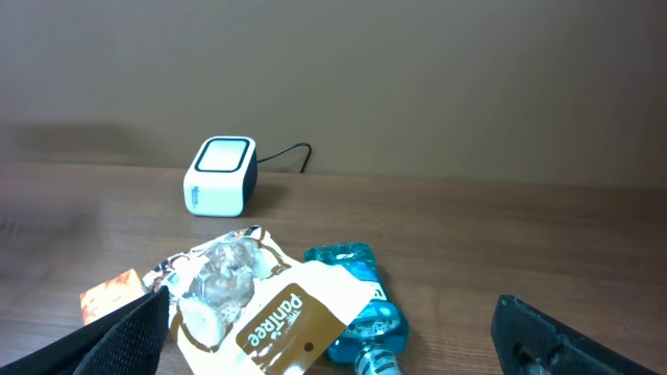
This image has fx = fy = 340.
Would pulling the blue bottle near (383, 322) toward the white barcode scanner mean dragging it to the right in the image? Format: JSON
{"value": "no"}
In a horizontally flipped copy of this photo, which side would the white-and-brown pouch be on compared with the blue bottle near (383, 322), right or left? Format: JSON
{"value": "right"}
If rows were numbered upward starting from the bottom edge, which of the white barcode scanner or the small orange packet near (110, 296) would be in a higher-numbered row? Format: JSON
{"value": "the white barcode scanner"}
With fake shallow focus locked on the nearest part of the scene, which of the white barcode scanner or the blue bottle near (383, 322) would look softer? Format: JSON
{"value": "the white barcode scanner"}
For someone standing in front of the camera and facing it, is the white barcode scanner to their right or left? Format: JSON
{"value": "right"}
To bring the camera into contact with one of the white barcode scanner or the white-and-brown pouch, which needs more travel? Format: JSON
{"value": "the white barcode scanner"}
